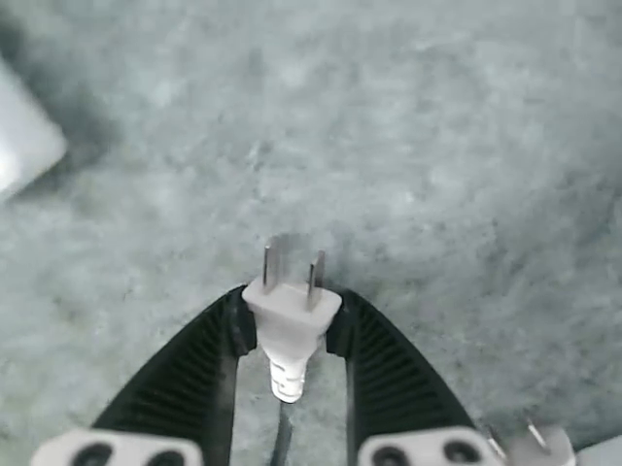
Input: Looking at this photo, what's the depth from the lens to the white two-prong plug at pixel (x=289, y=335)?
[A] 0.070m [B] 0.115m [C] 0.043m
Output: B
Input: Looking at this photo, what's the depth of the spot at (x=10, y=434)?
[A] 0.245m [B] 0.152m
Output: B
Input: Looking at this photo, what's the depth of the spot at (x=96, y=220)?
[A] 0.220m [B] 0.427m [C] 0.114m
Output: C
